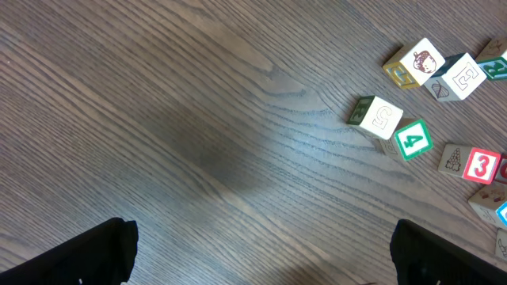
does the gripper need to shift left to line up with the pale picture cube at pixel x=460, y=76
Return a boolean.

false

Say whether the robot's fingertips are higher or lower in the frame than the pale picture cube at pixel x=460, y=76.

The robot's fingertips are lower in the frame.

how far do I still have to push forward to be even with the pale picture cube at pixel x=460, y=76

Close to 0.158 meters.

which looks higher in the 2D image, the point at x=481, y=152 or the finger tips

The point at x=481, y=152 is higher in the 2D image.

